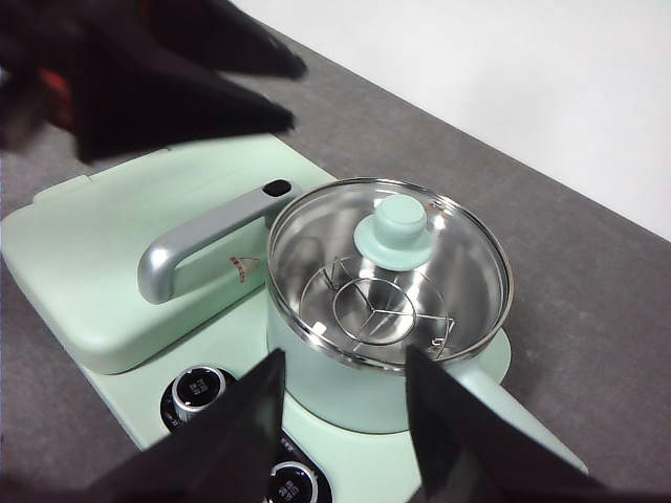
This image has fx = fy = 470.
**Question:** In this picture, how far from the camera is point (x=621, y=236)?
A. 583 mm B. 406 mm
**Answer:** A

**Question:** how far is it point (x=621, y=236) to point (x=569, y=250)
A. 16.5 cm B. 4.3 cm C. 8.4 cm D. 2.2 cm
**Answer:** C

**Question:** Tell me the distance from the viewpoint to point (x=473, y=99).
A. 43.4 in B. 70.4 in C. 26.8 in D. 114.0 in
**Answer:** C

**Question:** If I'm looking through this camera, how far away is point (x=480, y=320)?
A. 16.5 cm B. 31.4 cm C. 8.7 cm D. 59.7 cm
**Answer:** B

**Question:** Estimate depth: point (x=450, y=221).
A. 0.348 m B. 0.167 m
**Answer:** A

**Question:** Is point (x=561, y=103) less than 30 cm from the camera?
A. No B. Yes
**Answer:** A

